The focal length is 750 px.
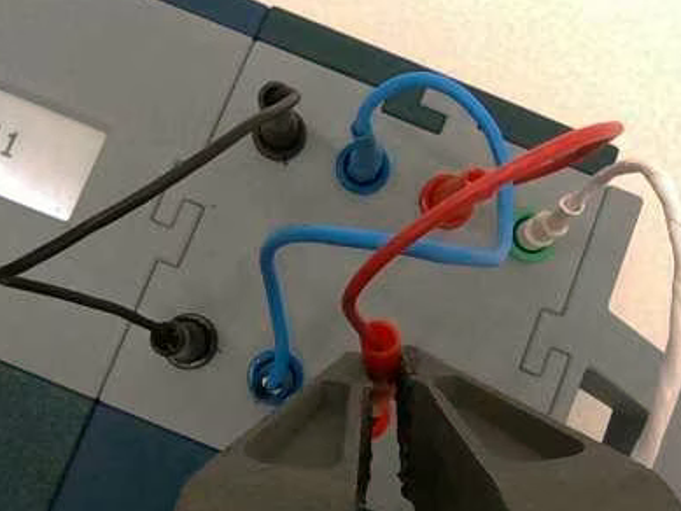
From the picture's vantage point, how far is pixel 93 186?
0.192 meters

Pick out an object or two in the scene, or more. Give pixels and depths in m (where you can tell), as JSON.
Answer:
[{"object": "blue wire", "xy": [459, 91]}, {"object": "red wire", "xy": [519, 170]}, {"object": "white wire", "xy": [680, 286]}, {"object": "black wire", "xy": [114, 308]}, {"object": "grey socket panel", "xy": [198, 249], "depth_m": 0.191}]

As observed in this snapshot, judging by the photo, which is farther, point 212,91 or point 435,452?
point 212,91

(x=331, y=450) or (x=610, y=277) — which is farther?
(x=610, y=277)

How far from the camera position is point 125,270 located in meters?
0.189

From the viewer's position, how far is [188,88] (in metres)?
0.195

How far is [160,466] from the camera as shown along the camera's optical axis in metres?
0.185

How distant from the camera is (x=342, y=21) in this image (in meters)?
0.295

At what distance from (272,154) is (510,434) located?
0.114m

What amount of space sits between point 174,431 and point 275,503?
114mm

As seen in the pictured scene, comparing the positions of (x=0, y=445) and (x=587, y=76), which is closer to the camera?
(x=0, y=445)

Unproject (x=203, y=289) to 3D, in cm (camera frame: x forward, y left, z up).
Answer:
(19.0, 3.5, -0.9)

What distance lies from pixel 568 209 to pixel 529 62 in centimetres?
15.1

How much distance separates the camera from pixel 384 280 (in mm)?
192

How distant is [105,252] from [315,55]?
75 mm

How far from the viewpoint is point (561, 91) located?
296mm

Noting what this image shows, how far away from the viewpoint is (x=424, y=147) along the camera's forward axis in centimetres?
19.6

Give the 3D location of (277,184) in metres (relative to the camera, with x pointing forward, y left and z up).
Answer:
(0.194, 0.016, 0.018)
